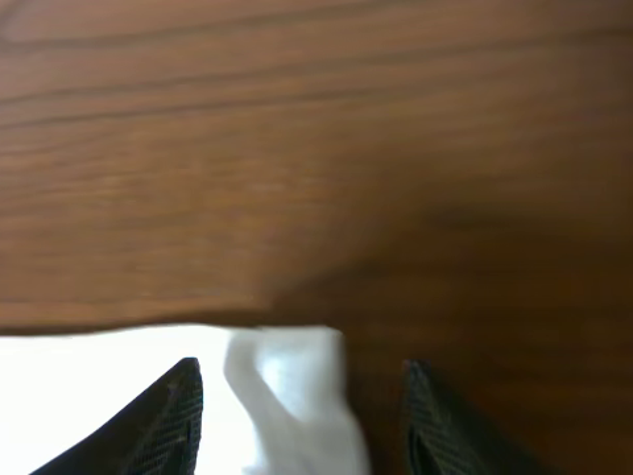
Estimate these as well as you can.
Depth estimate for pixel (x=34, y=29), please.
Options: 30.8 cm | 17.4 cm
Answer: 17.4 cm
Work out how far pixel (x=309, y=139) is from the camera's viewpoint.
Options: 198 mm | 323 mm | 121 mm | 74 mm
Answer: 121 mm
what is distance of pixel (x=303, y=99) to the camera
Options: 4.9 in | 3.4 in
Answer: 4.9 in
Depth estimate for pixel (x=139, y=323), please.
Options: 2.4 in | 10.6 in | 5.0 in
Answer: 5.0 in
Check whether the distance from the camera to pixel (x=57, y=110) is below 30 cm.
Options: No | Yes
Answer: Yes
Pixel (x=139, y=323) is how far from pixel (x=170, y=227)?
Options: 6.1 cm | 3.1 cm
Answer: 3.1 cm
